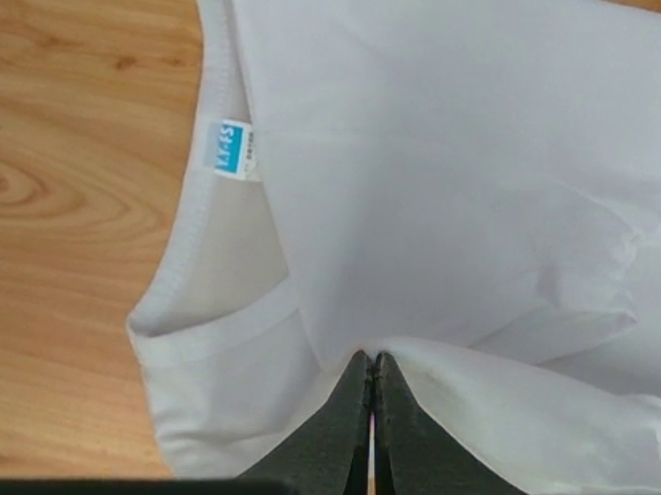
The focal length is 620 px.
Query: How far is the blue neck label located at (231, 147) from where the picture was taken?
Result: 29.2 cm.
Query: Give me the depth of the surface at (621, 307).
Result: 30.1 cm.
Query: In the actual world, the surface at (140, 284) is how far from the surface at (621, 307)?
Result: 23.3 cm.
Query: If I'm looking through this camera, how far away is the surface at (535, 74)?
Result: 30.0 cm.
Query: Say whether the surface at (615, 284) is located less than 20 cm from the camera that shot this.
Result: Nope.
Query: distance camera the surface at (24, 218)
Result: 28.8 cm.
